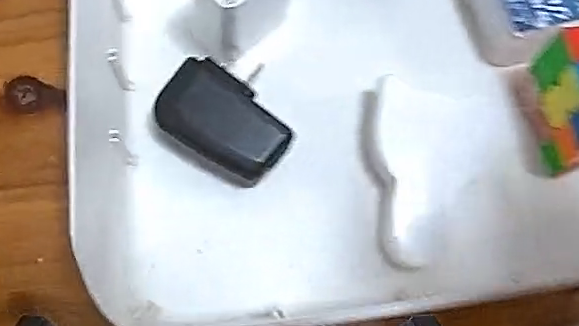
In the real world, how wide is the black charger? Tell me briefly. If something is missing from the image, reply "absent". The physical width of the black charger comes out to 3.9 centimeters.
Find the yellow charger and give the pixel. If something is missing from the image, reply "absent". absent
